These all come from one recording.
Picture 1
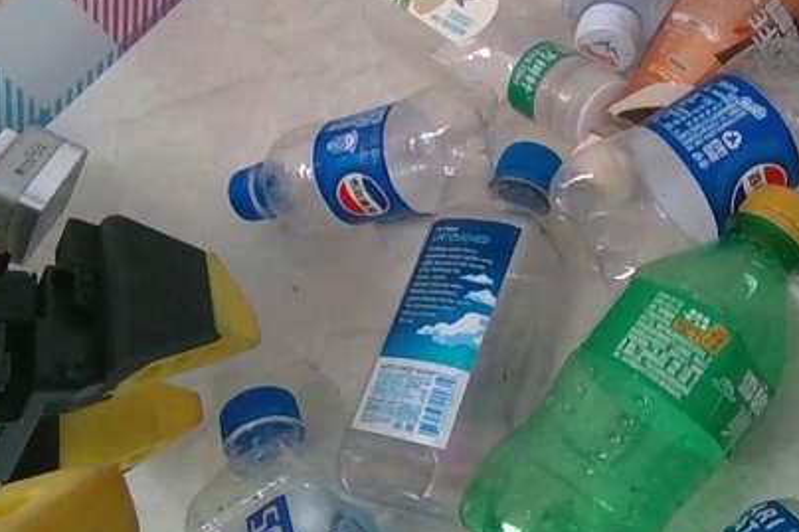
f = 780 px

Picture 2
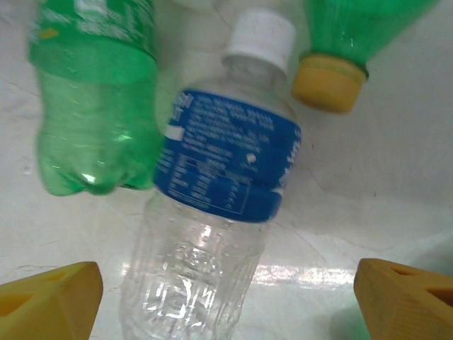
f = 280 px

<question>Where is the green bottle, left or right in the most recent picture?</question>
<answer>left</answer>
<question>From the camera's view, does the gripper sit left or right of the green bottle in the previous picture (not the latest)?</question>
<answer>left</answer>
